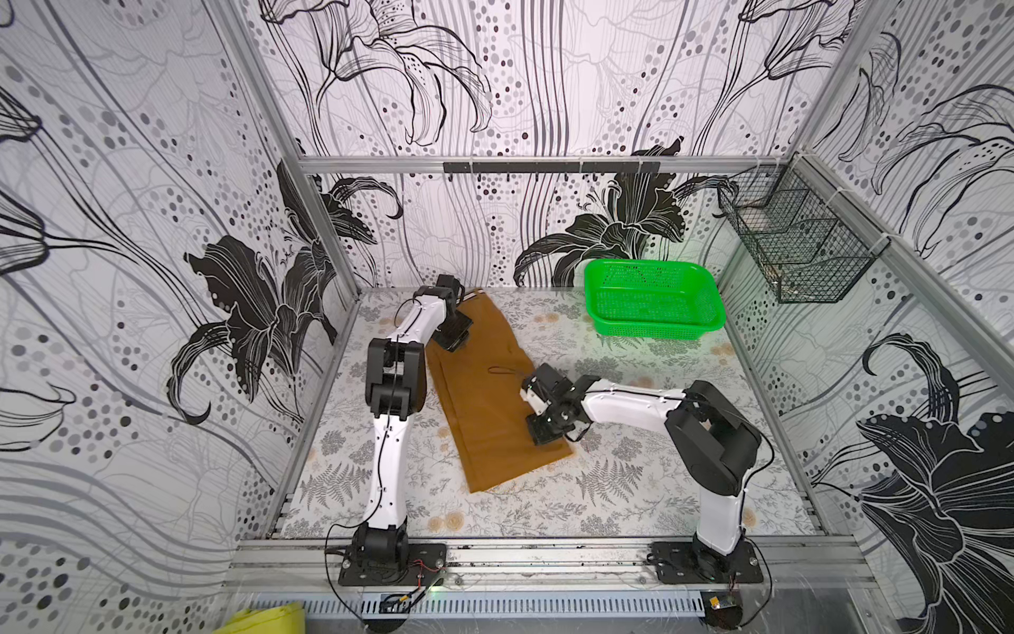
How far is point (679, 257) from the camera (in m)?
1.193
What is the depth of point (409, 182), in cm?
99.2
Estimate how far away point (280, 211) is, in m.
0.892
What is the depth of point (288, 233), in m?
0.922
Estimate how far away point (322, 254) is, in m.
1.097
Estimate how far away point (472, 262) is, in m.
1.194
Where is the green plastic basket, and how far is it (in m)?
(628, 299), 1.211 m
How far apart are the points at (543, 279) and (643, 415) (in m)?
0.752
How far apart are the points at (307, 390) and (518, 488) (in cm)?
61.6
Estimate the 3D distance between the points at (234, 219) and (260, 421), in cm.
42.9
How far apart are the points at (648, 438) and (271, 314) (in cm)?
91.4
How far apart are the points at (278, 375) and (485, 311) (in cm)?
54.9
